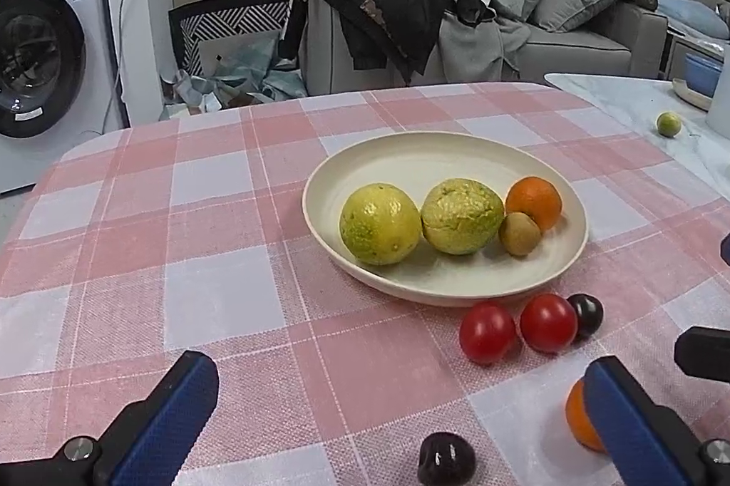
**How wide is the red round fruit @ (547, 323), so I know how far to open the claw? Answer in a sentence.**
From the image, the width of the red round fruit @ (547, 323) is estimated at 3.0 centimeters.

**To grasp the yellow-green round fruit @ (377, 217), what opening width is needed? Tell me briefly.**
Measured across, the yellow-green round fruit @ (377, 217) comes to 4.6 centimeters.

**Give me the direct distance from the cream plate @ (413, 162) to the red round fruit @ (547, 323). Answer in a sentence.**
Measured point to point, the cream plate @ (413, 162) and the red round fruit @ (547, 323) are 19.5 centimeters apart.

